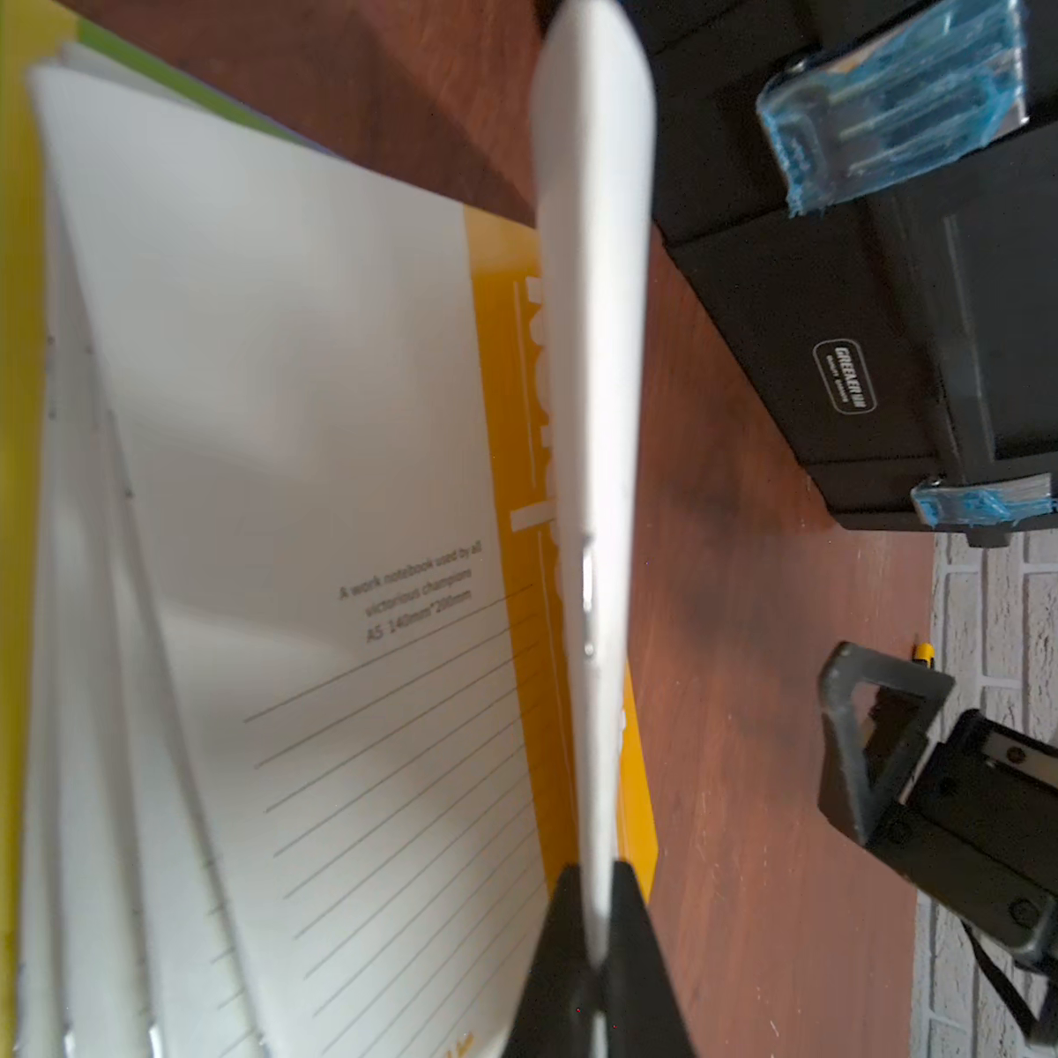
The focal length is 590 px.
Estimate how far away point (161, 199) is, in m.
0.11
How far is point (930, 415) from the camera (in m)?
0.31
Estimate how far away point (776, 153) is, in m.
0.20
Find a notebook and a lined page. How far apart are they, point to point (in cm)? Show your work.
Notebook: pixel (279, 828), depth: about 12.4 cm
Lined page: pixel (273, 277), depth: about 12.2 cm
Gap in the image plane: about 10.7 cm
Depth gap = 12.4 - 12.2 = 0.2 cm
Total distance = sqrt(gap in the image plane^2 + depth gap^2) = sqrt(10.7^2 + 0.2^2) = 10.7 cm
